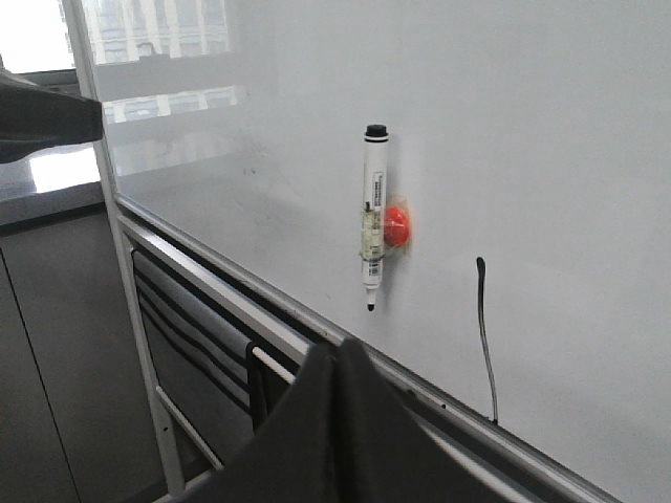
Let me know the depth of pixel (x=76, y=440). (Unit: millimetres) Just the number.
1003
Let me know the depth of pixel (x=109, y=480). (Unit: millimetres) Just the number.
1072
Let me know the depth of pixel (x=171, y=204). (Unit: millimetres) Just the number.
692
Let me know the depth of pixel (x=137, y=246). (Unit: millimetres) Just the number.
880
